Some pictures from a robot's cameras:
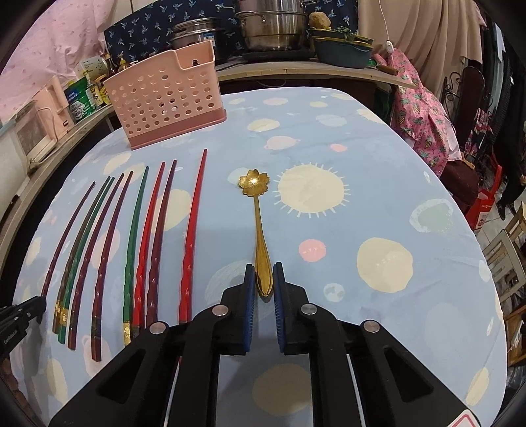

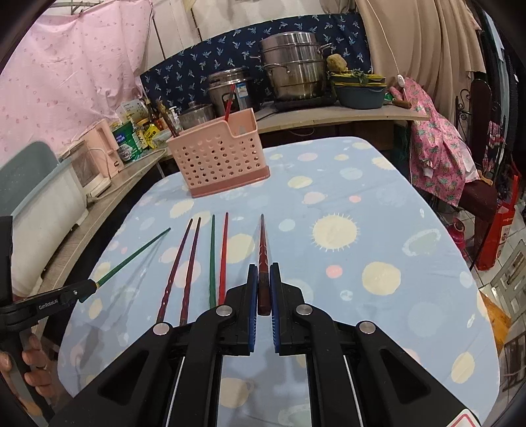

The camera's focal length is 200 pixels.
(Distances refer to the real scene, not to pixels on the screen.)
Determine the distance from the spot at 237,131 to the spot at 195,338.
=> ~43.0 centimetres
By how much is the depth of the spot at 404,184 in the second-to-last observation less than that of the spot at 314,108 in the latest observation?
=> 59.7 centimetres
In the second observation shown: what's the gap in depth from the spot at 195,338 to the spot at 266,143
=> ~67.9 centimetres
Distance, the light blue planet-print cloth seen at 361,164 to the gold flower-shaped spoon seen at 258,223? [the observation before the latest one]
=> ~13.3 centimetres
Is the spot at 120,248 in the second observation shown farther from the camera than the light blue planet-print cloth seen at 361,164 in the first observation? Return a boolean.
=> True
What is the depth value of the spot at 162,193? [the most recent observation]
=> ~52.3 centimetres
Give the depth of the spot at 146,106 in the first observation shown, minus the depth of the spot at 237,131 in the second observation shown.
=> -16.8 centimetres
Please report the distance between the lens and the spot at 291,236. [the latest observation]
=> ~28.1 centimetres
